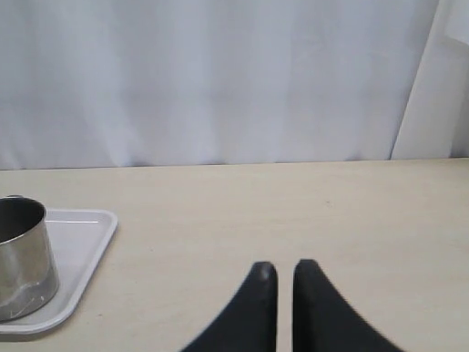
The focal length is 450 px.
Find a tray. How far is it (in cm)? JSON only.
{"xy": [80, 233], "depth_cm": 52.3}
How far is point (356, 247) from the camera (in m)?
0.519
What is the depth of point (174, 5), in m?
0.597
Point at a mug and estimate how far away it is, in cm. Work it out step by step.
Position in the image: (19, 279)
Edges: (19, 196), (19, 316)
Span in the image = 316 - 196 = 120 px
True span ≈ 11.2 cm
Depth = focal length * true span / span in the image = 450 * 11.2 / 120 = 42.0 cm
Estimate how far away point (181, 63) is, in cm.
63.6
